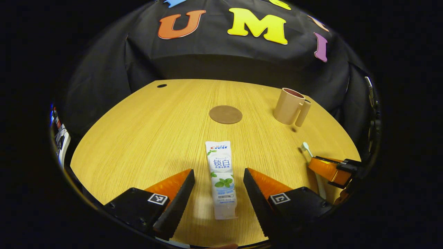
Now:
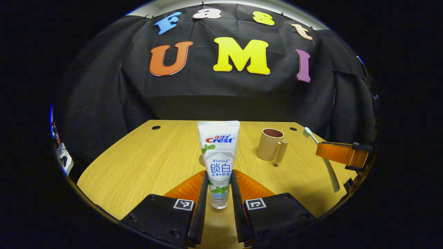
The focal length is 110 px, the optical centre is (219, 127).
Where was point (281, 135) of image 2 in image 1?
[301, 96]
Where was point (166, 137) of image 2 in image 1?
[173, 93]
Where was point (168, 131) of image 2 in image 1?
[174, 88]
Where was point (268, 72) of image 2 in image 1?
[285, 43]
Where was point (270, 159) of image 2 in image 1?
[289, 123]
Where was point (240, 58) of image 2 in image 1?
[257, 27]
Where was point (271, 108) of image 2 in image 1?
[286, 77]
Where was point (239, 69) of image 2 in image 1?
[255, 35]
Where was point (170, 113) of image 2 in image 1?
[178, 73]
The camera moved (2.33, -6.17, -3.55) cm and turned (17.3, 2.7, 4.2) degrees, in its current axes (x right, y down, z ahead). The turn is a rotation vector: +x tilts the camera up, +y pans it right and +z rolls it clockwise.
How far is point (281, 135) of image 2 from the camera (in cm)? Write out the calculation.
In image 1: (301, 96)
Lens distortion: too large to triangulate
Depth by eye ≈ 30.5 cm
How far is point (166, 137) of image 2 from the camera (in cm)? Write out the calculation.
In image 1: (173, 93)
Lens distortion: too large to triangulate
Depth by eye ≈ 45.2 cm
